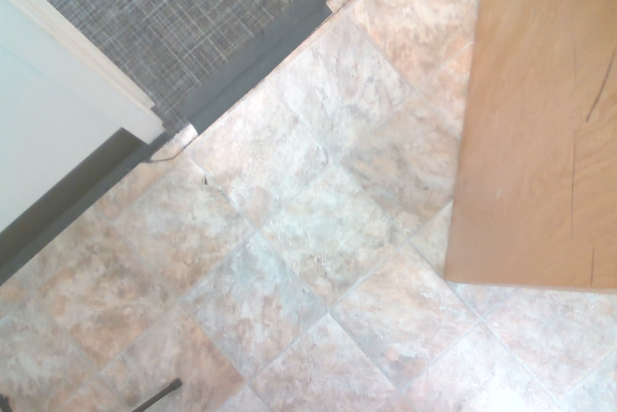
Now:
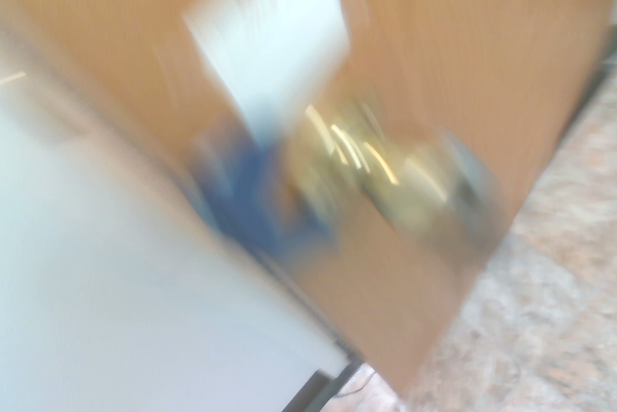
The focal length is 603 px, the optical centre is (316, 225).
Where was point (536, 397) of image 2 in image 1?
[336, 185]
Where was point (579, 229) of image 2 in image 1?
[412, 32]
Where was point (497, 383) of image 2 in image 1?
[305, 168]
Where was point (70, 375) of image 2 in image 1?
out of view
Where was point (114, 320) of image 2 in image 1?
out of view
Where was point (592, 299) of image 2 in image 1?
[407, 102]
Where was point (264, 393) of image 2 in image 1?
[57, 140]
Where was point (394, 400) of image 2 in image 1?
[203, 172]
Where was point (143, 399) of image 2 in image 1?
out of view
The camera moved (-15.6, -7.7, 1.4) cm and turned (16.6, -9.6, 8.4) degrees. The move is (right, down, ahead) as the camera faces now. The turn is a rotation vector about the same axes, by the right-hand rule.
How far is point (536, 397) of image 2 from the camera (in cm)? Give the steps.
In image 1: (336, 185)
Lens distortion: small
Corrected for the turn = (336, 185) rotated by (-16.6, 9.6, -8.4) degrees = (448, 352)
Shift in x = 448 - 536 = -88 px
Pixels from centre = 448 - 316 = 132 px
Depth = (focal length * move right - pixels from centre * move ahead) / shift = (603 * (-15.6) - 132 * 1.4) / (-88) = (-9406.8 - 184.8) / (-88) = -9591.6 / (-88) = 109.0 cm
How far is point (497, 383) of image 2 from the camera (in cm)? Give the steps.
In image 1: (305, 168)
Lens distortion: small
Corrected for the turn = (305, 168) rotated by (-16.6, 9.6, -8.4) degrees = (412, 339)
Shift in x = 412 - 497 = -85 px
Pixels from centre = 412 - 316 = 96 px
Depth = (focal length * move right - pixels from centre * move ahead) / shift = (603 * (-15.6) - 96 * 1.4) / (-85) = (-9406.8 - 134.4) / (-85) = -9541.2 / (-85) = 112.2 cm
